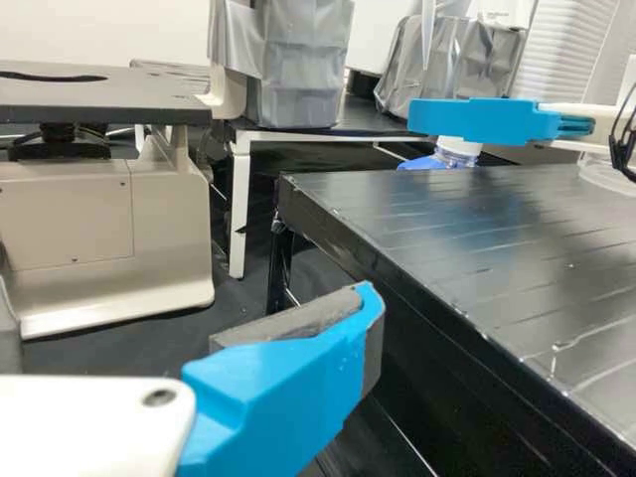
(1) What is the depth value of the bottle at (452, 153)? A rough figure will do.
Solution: 37 centimeters or so.
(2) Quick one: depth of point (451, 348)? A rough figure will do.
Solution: About 16 centimeters.
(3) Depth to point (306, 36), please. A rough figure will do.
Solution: 37 centimeters.
